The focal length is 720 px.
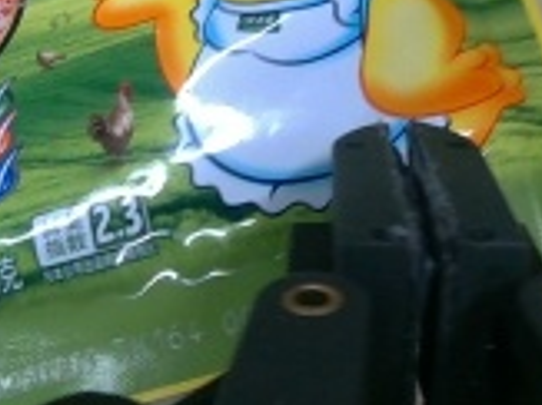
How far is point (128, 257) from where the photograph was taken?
11.6 centimetres

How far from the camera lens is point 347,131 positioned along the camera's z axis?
0.117m

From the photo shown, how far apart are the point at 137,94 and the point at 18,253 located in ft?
0.104

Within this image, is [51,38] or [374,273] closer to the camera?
[374,273]

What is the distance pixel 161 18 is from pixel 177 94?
0.016 m

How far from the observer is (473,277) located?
7.3 cm

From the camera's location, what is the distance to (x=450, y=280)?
2.89 inches

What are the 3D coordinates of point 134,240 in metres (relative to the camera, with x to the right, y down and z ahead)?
(-0.021, 0.006, 0.116)

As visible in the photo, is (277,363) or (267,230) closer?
(277,363)

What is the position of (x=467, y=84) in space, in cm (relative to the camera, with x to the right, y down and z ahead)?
(3.4, -2.0, 12.0)

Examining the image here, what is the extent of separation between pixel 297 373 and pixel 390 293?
0.019m

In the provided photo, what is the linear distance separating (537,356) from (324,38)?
0.073 m

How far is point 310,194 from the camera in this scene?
0.114 m

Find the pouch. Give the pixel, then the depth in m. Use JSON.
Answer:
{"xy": [128, 41], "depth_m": 0.127}

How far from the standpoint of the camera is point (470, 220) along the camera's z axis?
7.6 cm

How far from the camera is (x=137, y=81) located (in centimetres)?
12.3

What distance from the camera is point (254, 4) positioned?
126 mm
